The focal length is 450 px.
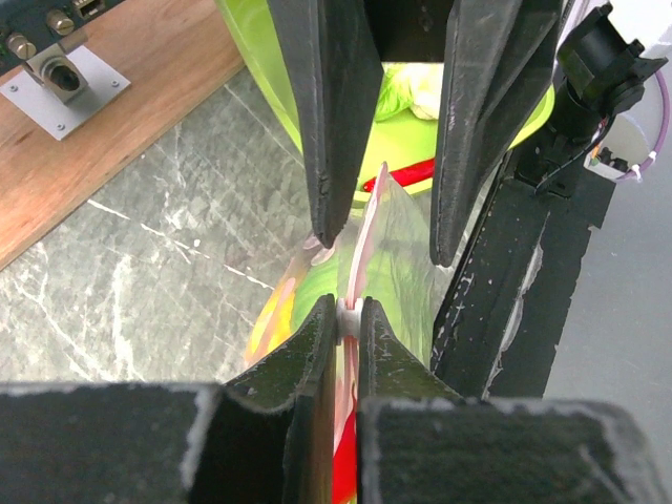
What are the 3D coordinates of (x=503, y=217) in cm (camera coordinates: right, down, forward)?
(18.5, -3.8, 48.7)

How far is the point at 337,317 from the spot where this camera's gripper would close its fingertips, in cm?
2.2

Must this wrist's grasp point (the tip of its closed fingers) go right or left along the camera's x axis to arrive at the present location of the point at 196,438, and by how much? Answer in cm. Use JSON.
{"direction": "left", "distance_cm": 1.6}

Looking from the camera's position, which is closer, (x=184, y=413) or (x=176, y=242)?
(x=184, y=413)

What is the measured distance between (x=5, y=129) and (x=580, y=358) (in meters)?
0.65

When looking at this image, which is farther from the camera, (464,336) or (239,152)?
(239,152)

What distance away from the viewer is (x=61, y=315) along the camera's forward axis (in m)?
0.46

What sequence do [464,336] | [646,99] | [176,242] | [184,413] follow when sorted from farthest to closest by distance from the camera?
1. [646,99]
2. [176,242]
3. [464,336]
4. [184,413]

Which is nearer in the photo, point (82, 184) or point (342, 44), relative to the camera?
point (342, 44)

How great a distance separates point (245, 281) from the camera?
46.7cm

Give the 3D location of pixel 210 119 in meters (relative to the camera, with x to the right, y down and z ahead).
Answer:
(-0.142, -0.152, 0.530)

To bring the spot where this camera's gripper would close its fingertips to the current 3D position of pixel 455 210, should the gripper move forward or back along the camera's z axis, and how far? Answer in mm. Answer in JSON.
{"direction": "back", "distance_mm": 33}

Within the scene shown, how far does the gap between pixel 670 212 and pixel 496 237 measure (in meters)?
0.21

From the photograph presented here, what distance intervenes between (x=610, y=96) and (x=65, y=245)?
55.9cm

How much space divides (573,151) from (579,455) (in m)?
0.55

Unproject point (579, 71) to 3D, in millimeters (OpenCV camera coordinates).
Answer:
(233, -173, 416)

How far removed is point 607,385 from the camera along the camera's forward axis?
427 mm

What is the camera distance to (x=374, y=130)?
51.6cm

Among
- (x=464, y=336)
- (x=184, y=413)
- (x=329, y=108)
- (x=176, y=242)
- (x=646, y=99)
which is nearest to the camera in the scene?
(x=184, y=413)

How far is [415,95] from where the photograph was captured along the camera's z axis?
18.62 inches

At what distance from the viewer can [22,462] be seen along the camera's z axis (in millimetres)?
32

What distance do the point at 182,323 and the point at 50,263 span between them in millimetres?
149

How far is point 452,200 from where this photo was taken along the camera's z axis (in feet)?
0.38

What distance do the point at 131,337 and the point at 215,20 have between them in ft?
1.26

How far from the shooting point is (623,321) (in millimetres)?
448

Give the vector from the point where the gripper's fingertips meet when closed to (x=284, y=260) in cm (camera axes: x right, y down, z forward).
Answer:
(-5.9, -0.9, 32.6)

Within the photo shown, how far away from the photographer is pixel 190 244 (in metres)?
0.48
